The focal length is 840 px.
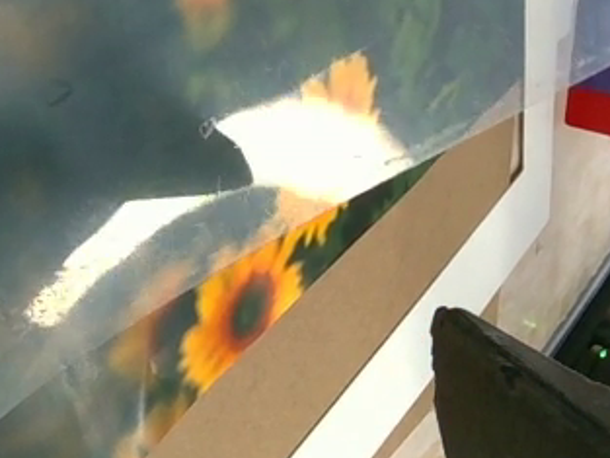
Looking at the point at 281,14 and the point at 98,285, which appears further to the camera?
the point at 281,14

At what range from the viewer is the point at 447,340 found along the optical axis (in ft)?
0.468

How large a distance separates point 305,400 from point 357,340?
0.028 meters

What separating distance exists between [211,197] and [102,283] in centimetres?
3.5

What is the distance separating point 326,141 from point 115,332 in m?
0.079

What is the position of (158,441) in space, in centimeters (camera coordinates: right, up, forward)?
(-3.8, -5.4, 21.2)

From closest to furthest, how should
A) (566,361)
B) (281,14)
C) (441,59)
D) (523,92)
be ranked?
1. (281,14)
2. (441,59)
3. (523,92)
4. (566,361)

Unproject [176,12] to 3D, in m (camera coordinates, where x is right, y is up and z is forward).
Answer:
(-0.026, 0.044, 0.168)

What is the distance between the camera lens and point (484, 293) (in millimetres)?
362

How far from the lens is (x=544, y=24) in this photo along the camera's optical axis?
0.320m

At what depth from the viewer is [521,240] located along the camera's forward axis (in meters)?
0.379

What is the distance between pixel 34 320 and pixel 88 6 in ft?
0.205

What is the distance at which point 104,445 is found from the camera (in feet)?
0.636

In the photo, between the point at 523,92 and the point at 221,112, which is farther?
the point at 523,92

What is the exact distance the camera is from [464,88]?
0.930ft

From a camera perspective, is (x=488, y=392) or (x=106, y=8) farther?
(x=106, y=8)

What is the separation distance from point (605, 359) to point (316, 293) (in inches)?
11.27

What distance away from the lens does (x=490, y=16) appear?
0.281 metres

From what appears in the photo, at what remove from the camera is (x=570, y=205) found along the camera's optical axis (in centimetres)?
42.1

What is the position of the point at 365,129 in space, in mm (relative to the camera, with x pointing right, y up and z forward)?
(16, 28, 242)

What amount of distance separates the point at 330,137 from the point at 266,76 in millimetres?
36

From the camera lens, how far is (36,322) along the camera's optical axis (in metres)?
0.164

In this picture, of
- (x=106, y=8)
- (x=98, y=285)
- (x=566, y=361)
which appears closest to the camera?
(x=106, y=8)
